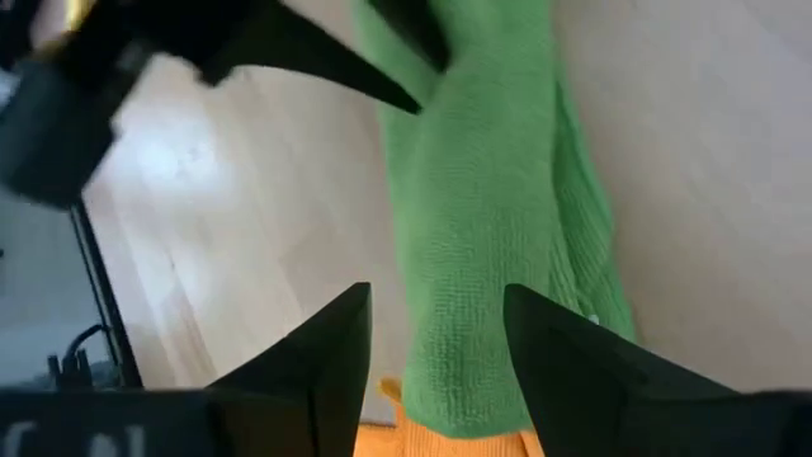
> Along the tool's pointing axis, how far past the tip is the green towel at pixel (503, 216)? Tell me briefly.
Around 39 millimeters forward.
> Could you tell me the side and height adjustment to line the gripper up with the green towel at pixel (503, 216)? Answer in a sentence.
23 millimeters to the right and 10 millimeters up should do it.
